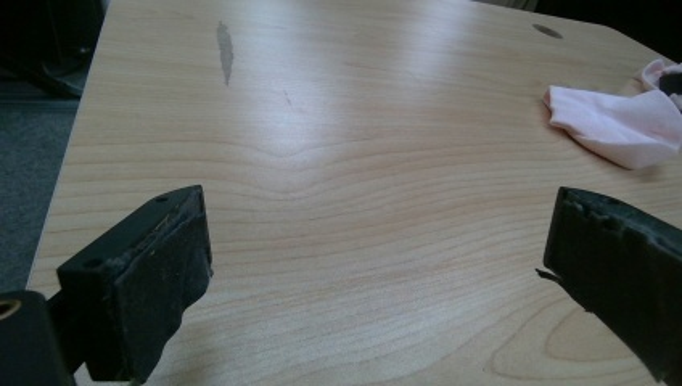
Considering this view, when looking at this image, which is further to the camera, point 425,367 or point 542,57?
point 542,57

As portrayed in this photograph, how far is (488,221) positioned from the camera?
18.2 centimetres

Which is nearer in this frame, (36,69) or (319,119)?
(319,119)

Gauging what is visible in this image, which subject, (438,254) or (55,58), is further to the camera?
(55,58)

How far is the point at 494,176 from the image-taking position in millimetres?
212

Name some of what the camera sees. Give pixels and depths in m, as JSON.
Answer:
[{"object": "loose sock", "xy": [615, 121], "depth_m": 0.278}]

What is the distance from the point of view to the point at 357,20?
0.345 meters

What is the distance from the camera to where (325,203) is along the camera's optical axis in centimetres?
16.1

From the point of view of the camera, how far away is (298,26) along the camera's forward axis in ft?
0.969

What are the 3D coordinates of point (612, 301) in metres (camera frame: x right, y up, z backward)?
(0.057, -0.023, -0.073)

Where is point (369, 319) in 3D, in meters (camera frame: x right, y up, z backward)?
(0.010, -0.046, -0.127)

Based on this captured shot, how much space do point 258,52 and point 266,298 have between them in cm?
18.7

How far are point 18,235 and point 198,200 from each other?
920 millimetres

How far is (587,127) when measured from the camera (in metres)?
0.268

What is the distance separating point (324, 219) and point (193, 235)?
0.256 feet

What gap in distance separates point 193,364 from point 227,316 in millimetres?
17

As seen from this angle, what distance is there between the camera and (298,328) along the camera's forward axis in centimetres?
11.8

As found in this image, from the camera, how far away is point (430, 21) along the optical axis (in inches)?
15.91
